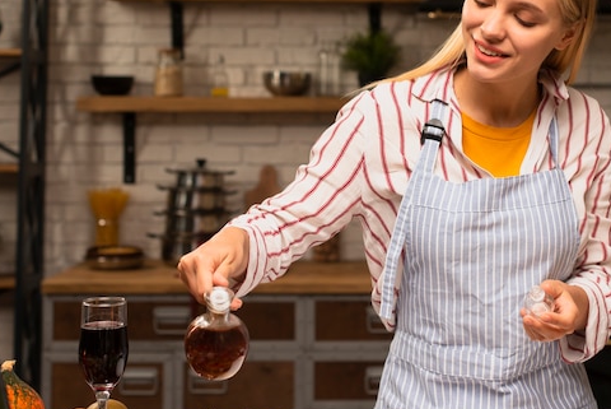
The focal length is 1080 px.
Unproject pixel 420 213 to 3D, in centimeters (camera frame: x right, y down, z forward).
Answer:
(21, 2, 199)

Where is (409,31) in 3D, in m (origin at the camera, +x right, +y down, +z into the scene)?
(0.44, -0.74, 4.58)

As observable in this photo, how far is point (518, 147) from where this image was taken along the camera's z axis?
6.83 ft

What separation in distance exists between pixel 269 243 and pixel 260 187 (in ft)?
8.77

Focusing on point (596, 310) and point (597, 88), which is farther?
point (597, 88)

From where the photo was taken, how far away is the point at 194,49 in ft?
15.0

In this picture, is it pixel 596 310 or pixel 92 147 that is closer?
pixel 596 310

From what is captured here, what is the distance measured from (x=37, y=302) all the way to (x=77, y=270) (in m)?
0.37

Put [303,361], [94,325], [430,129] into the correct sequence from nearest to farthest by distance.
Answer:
[94,325] → [430,129] → [303,361]

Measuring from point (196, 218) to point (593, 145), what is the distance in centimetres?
242

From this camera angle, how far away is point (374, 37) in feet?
14.3

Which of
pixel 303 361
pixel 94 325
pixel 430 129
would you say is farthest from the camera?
pixel 303 361

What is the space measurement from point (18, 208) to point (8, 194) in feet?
1.19

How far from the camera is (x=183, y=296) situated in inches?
156

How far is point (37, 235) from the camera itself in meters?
4.51

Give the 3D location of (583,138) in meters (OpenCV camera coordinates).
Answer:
(0.54, -0.13, 2.08)

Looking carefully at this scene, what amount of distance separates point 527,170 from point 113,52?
2876 mm

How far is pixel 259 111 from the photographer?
440cm

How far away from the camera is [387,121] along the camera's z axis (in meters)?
2.05

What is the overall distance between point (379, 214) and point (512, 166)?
0.89 ft

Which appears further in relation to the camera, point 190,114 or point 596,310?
point 190,114

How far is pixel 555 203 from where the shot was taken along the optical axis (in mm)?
2004

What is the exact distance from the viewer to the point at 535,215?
78.9 inches
